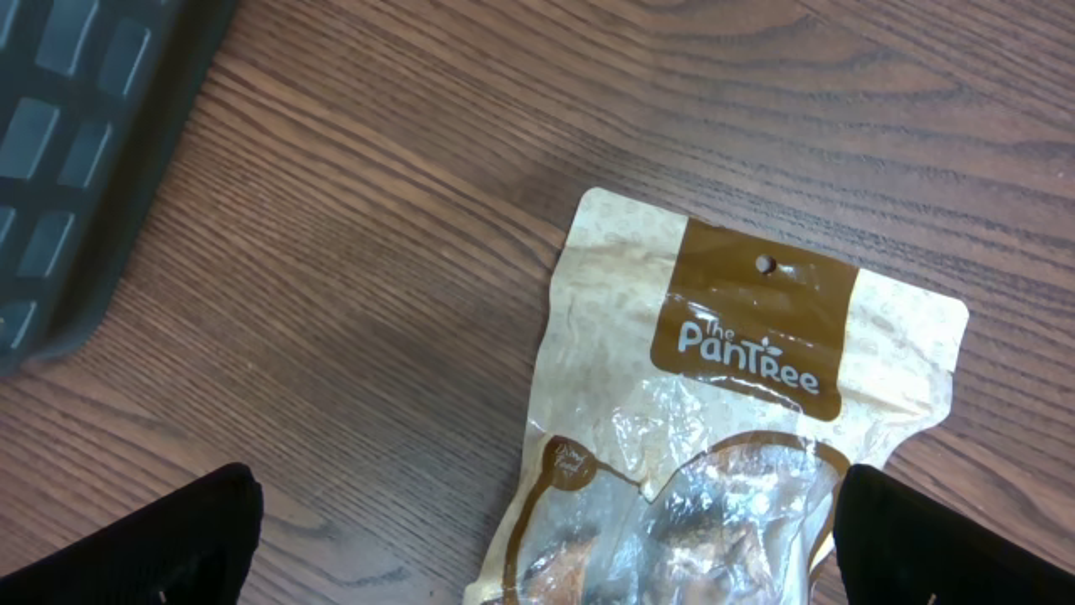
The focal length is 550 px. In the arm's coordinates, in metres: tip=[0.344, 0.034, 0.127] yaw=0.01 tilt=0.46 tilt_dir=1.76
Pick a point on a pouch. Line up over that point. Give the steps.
Pouch: at (738, 419)
Where the gripper would land: (563, 388)
Gap right in the picture: about 0.064 m
Gap up in the picture: about -0.008 m
Picture right, in the arm's axes = (cos(yaw), sin(yaw)) = (cos(0.01), sin(0.01)) = (1.000, 0.010)
Picture up, in the arm's axes = (-sin(yaw), cos(yaw)) = (-0.010, 1.000)
Move = gap right * picture right + gap up * picture up = 0.064 * (1.000, 0.010) + (-0.008) * (-0.010, 1.000) = (0.064, -0.007) m
New position = tip + move = (0.344, 0.034) + (0.064, -0.007) = (0.408, 0.027) m
Distance to move = sqrt(0.064^2 + (-0.007)^2) = 0.064 m
Already lined up (within 0.02 m)? 0.064 >= 0.02, so no
